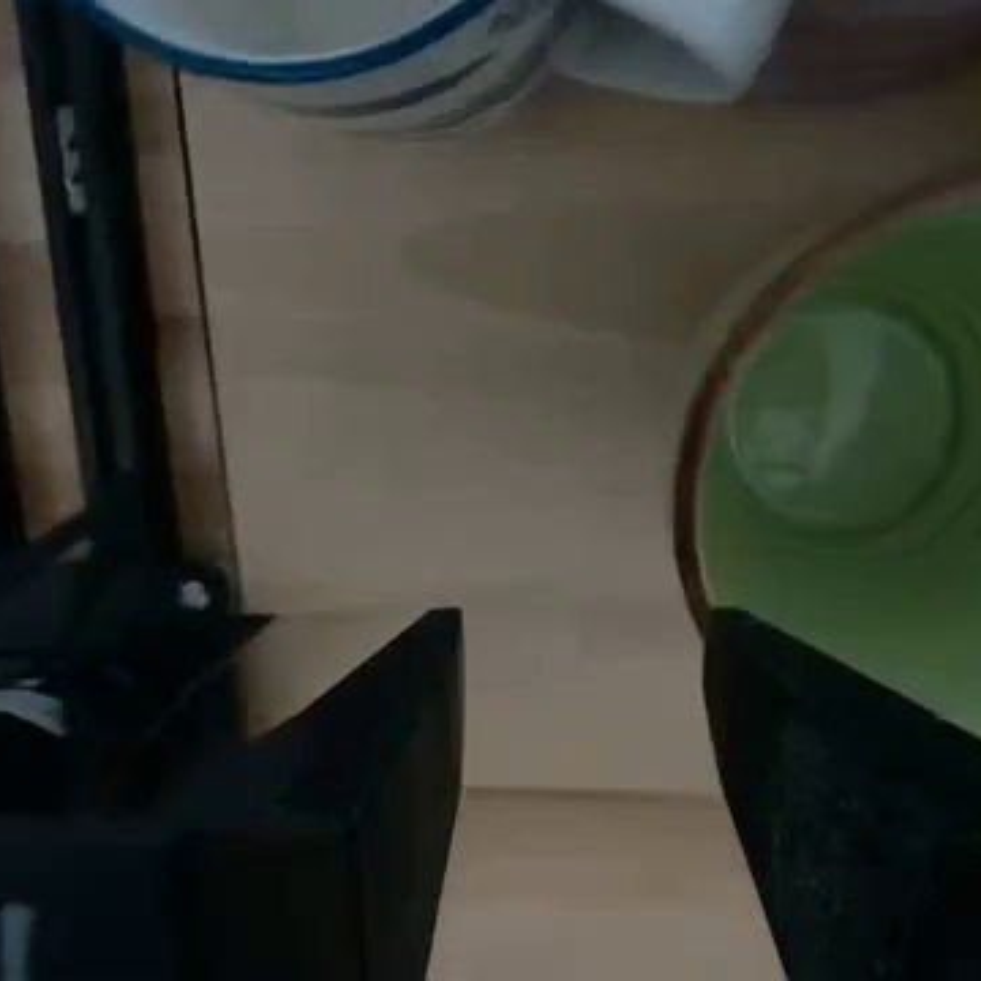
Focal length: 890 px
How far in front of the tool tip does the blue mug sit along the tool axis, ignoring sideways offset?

approximately 24 millimetres

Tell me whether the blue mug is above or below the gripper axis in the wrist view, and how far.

up by 68 millimetres

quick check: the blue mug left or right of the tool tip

left

